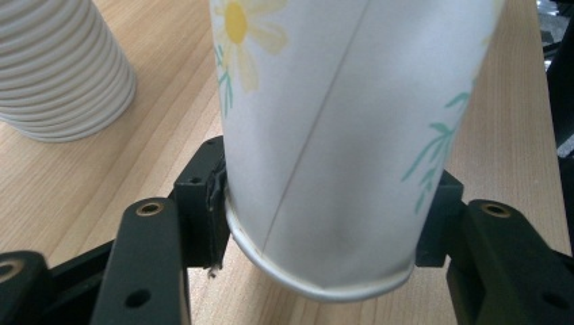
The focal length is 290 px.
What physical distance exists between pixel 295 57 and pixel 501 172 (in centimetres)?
16.7

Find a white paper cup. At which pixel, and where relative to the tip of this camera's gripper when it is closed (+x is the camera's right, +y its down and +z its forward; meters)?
(339, 136), offset (-0.002, -0.006, -0.068)

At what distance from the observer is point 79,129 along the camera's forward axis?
15.9 centimetres

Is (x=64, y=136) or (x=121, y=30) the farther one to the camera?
(x=121, y=30)

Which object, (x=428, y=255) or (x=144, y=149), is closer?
(x=428, y=255)

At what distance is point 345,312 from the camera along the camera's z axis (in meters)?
0.12

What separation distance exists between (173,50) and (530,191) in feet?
0.76

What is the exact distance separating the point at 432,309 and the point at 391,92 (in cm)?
12.2

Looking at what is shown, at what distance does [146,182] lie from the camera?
152 mm

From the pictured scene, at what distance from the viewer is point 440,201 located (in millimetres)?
68

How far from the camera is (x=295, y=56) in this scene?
0.04 m

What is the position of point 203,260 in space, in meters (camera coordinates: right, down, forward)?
(-0.022, 0.026, 0.076)

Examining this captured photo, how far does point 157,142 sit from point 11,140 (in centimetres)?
8.2

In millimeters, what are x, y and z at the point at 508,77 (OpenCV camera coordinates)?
(148, -57, 194)

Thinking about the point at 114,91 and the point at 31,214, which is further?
the point at 114,91

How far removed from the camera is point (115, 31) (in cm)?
20.9

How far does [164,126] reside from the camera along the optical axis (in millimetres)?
170

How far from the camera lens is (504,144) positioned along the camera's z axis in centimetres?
16.8
